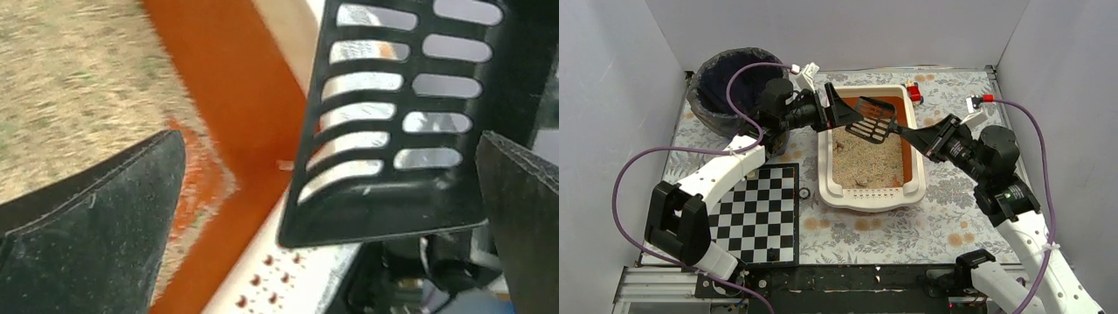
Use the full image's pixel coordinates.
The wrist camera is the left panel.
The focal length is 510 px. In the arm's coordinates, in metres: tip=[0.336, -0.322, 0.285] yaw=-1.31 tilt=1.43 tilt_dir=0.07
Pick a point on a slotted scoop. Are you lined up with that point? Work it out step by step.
Slotted scoop: pixel (526, 45)
Spot straight below the gripper: (316, 147)
Gap right in the image: about 0.069 m
Gap up in the image: about 0.051 m
Image right, in the arm's axes = (cos(yaw), sin(yaw)) = (cos(-1.31), sin(-1.31)) = (0.258, -0.966)
Image up, in the arm's axes = (-sin(yaw), cos(yaw)) = (0.966, 0.258)
Move = gap right * image right + gap up * image up = 0.069 * (0.258, -0.966) + 0.051 * (0.966, 0.258) = (0.067, -0.053) m
Target = tip + move = (0.336, -0.322) + (0.067, -0.053) = (0.403, -0.375) m
Distance to move = sqrt(0.067^2 + (-0.053)^2) = 0.085 m
Lined up (within 0.02 m)? 0.085 >= 0.02, so no
